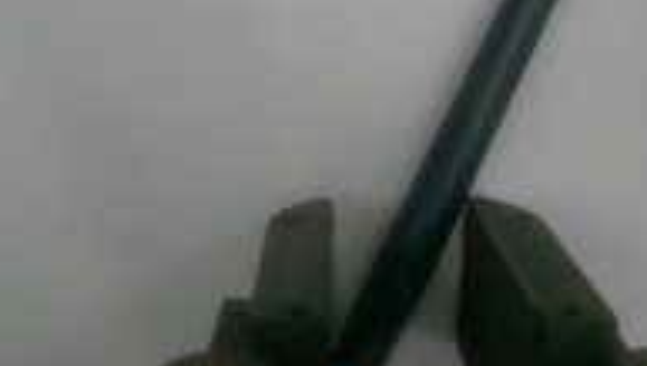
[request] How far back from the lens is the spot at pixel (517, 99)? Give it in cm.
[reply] approx. 10.7 cm
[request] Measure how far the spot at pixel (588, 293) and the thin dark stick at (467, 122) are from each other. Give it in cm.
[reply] approx. 3.9 cm
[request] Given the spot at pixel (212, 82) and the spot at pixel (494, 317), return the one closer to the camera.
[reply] the spot at pixel (494, 317)
